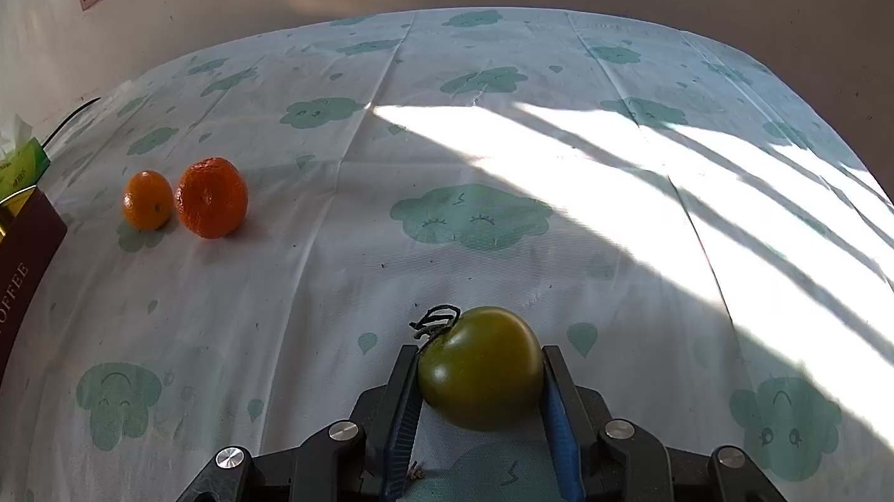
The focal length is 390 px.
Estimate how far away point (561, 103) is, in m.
0.243
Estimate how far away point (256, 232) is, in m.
0.168
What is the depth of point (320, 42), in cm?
34.8
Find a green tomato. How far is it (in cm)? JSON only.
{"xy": [481, 370], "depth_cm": 9.6}
